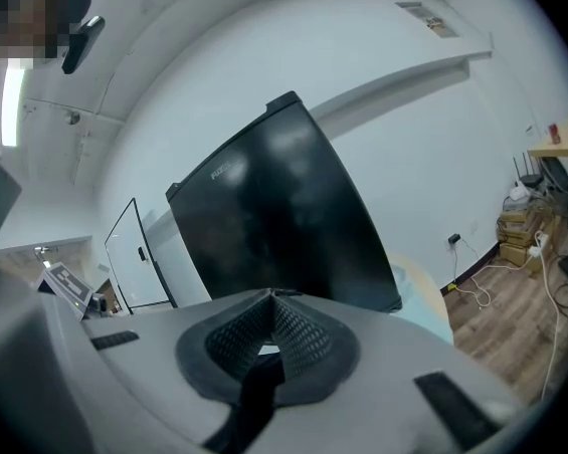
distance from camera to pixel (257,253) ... 284 millimetres.
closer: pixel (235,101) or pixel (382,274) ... Pixel (382,274).
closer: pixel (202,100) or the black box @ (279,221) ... The black box @ (279,221).
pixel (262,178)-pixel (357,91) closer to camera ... Pixel (262,178).
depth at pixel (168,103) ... 865 millimetres.
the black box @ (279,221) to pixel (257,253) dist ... 77 millimetres.
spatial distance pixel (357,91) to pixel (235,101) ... 739 millimetres.
